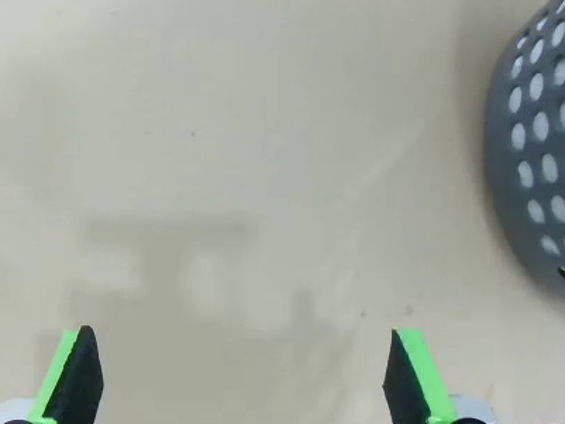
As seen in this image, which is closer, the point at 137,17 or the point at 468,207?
the point at 137,17

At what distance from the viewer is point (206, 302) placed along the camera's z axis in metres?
0.24

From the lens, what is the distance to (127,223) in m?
0.23

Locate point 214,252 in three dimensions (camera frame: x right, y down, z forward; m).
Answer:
(-0.032, 0.020, 0.244)

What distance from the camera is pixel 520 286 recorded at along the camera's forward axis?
0.29 m

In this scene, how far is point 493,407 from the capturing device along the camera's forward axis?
27.6 centimetres

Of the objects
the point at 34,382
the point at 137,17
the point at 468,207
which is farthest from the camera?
the point at 468,207

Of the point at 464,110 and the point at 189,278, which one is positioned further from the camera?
the point at 464,110

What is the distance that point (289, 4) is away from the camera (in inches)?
10.48

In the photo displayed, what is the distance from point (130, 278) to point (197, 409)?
72 mm

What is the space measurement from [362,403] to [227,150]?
149 mm

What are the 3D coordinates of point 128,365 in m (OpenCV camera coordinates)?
(-0.072, 0.074, 0.229)

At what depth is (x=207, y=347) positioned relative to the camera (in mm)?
239

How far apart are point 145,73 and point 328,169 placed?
0.10 metres

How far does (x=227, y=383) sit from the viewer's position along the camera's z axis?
240mm

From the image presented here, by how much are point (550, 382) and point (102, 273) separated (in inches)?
10.94

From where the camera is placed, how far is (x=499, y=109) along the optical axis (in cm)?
26.5

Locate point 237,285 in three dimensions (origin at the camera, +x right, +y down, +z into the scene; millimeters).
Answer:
(-22, 36, 245)

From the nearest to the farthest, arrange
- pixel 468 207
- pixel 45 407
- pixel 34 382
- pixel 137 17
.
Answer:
pixel 45 407
pixel 34 382
pixel 137 17
pixel 468 207

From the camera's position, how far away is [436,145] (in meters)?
0.28

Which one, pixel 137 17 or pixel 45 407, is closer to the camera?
pixel 45 407

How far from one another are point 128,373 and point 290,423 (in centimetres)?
8.5

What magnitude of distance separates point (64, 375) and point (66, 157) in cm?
15.0
